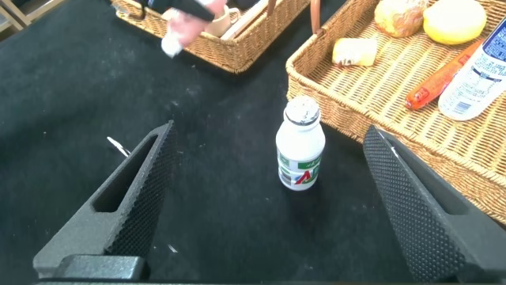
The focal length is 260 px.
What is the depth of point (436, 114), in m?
0.360
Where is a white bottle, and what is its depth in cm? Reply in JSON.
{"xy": [299, 137], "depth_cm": 24.6}
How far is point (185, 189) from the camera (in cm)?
36.5
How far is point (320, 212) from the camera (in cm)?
32.3
